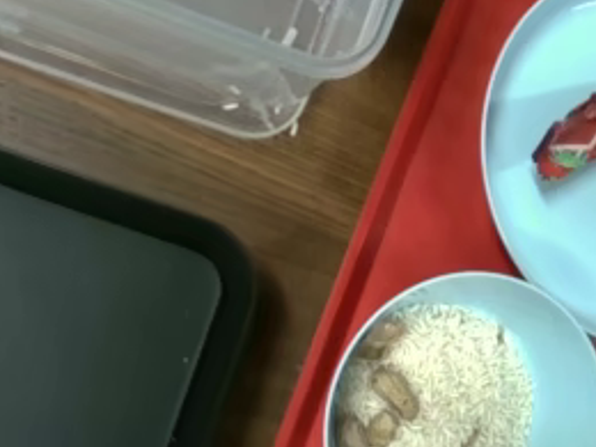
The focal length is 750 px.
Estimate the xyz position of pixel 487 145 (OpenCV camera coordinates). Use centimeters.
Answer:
(8.5, -3.5, 32.9)

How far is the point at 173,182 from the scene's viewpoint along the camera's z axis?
31.5cm

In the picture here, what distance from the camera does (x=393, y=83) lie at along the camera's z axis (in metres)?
0.333

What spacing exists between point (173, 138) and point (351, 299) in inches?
3.78

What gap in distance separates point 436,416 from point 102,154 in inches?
6.61

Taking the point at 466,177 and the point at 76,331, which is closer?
the point at 76,331

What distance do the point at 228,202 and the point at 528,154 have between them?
0.135m

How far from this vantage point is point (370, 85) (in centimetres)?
33.2

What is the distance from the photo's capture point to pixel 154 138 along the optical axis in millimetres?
315

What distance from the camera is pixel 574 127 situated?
320 mm

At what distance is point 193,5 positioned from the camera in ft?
1.054

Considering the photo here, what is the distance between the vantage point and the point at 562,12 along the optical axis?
0.337 meters

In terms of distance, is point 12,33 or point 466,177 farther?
point 466,177

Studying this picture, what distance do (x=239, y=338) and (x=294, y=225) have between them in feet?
0.176

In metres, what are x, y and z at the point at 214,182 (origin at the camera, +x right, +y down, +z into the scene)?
(-0.032, -0.016, 0.317)

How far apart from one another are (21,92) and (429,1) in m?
0.171

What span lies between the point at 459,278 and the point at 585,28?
5.87 inches

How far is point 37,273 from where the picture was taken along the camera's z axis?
11.87 inches

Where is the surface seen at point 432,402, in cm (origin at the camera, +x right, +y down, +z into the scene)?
(5.6, 7.4, 30.2)

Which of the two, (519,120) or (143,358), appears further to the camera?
(519,120)

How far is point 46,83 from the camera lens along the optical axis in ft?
1.019
